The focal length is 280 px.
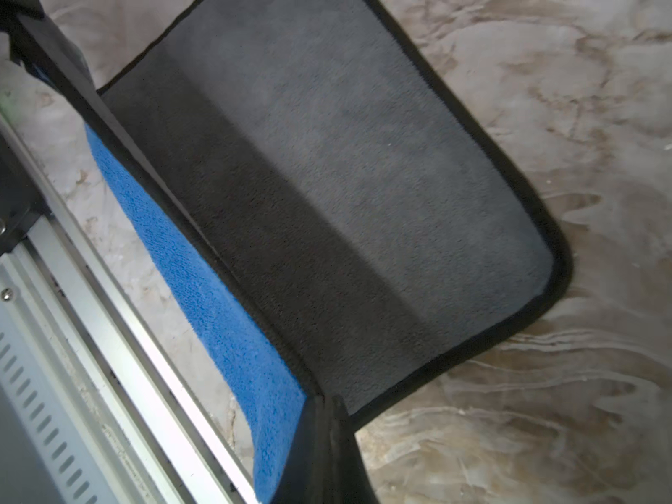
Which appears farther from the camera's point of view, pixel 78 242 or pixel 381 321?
pixel 78 242

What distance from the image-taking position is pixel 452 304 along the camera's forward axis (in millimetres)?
167

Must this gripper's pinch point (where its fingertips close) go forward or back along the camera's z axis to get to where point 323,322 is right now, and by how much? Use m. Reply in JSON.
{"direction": "forward", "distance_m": 0.083}

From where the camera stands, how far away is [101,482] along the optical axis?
19.6cm

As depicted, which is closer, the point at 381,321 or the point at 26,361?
the point at 381,321

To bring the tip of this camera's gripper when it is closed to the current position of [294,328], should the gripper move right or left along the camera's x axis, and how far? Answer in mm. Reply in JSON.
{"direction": "left", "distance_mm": 24}

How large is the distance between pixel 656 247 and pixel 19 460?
44.0cm

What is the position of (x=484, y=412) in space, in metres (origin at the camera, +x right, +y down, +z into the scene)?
(0.083, 0.084, 0.162)

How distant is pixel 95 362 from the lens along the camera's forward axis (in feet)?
0.667

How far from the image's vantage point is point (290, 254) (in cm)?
18.4

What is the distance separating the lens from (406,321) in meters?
0.171

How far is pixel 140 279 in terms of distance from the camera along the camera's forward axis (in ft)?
0.661

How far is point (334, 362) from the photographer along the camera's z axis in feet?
0.577

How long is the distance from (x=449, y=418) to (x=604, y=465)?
0.076 m

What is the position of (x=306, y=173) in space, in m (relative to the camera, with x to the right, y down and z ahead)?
(-0.020, -0.048, 0.185)

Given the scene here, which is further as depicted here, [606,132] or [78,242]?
[78,242]

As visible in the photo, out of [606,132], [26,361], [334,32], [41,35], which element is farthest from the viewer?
[26,361]

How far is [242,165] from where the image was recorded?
19.3 centimetres

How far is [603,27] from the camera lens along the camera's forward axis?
163 millimetres

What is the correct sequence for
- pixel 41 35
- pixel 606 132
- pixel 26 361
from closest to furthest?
pixel 41 35, pixel 606 132, pixel 26 361

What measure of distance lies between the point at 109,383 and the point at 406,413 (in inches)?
8.25

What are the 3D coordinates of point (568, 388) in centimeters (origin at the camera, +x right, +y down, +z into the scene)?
(12.4, 6.8, 15.7)

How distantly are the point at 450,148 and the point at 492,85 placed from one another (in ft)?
0.137

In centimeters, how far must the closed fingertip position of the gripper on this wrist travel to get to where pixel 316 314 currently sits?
8.5

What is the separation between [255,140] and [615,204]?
21.5 centimetres

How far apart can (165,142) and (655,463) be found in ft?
1.117

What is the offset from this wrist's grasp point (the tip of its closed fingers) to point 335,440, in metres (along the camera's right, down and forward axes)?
(0.003, -0.005, -0.023)
